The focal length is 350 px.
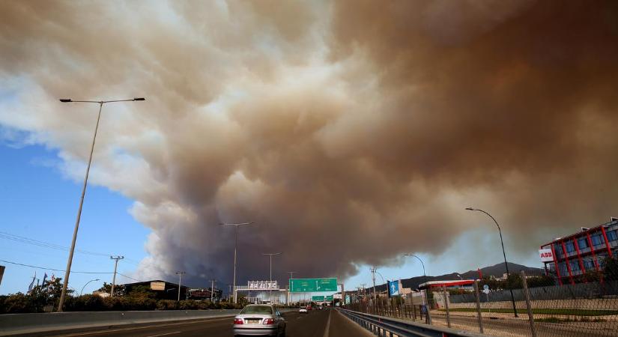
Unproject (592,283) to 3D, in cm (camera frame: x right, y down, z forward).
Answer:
(611, 248, 757)

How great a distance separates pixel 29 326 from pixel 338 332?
1613 centimetres

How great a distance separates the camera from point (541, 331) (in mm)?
16578

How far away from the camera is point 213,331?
1925 centimetres

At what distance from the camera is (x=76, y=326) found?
18.8m

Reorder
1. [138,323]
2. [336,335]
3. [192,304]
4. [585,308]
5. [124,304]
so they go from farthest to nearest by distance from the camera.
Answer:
[192,304] > [124,304] > [138,323] > [336,335] > [585,308]

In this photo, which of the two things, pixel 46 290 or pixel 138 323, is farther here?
pixel 46 290

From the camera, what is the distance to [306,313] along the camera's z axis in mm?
76500

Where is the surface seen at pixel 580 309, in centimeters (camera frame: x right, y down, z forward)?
(611, 317, 789)

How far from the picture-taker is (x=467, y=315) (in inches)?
1698

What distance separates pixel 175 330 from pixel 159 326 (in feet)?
19.6

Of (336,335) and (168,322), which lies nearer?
(336,335)

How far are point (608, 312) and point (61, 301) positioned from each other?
23.7 m

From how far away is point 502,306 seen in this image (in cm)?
3759

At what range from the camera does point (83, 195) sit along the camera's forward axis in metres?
23.0

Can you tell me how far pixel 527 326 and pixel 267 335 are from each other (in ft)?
57.3

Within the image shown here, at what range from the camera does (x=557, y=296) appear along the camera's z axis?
872cm

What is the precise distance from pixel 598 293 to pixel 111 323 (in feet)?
80.7

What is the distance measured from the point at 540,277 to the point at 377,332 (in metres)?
10.6

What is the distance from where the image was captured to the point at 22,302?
26.5 meters

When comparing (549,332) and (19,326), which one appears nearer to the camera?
(549,332)

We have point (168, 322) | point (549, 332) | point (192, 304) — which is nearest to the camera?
point (549, 332)

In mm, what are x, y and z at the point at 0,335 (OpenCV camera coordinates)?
(-11992, 6476, 13648)
